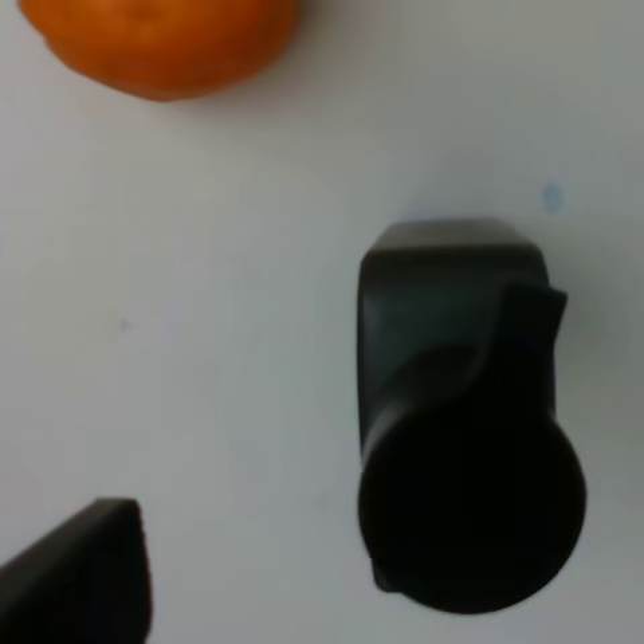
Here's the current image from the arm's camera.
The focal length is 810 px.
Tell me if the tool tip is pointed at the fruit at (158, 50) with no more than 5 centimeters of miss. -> No
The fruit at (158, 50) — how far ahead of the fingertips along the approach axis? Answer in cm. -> 9.4 centimeters
